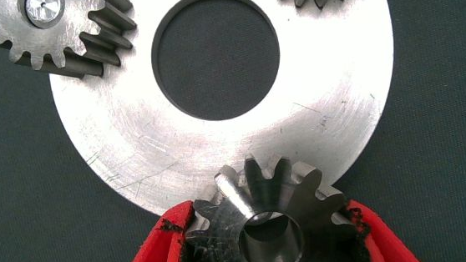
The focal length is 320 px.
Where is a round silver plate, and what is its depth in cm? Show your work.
Pixel: (157, 154)
Endpoints: (105, 72), (391, 72)
Size in pixels = 391 - 105 = 286 px
Physical size ≈ 11.6 cm
Depth = focal length * physical size / size in pixels = 320 * 11.6 / 286 = 13.0 cm
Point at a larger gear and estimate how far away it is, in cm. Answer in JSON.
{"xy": [269, 226], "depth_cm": 12.2}
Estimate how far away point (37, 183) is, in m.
0.143
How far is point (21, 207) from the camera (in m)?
0.145
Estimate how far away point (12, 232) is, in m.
0.146
